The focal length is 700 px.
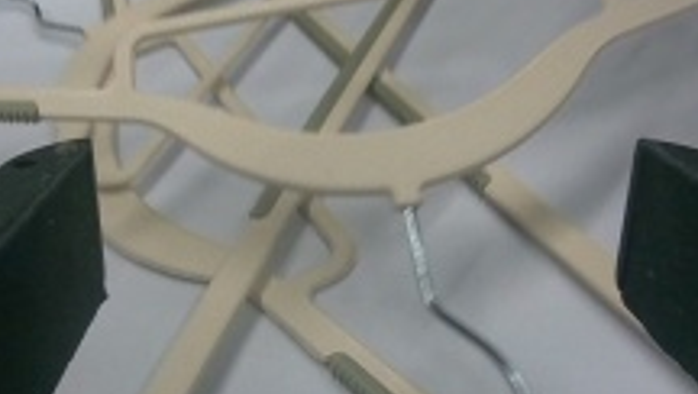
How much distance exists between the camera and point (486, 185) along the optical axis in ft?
0.77

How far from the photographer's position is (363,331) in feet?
0.66

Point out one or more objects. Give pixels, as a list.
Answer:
- hangers (331, 143)

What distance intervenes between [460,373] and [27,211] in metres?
0.14

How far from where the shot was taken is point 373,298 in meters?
0.21

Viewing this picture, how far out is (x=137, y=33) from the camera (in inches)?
11.76

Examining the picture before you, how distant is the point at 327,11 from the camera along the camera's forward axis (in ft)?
1.02

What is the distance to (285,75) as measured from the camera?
0.924ft

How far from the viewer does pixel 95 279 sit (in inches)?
3.74

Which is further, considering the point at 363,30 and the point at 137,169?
the point at 363,30

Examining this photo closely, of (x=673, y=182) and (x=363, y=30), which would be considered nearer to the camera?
(x=673, y=182)

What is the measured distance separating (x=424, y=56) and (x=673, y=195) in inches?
8.10

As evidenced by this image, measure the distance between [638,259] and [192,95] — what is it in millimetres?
207

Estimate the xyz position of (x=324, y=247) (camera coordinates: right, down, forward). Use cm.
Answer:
(-0.8, 1.5, 22.0)

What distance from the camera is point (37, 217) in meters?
0.08

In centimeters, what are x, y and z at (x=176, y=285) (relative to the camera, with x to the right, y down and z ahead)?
(-5.2, 2.6, 21.1)

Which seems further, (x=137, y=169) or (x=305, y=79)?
(x=305, y=79)

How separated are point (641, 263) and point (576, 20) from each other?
0.23 meters
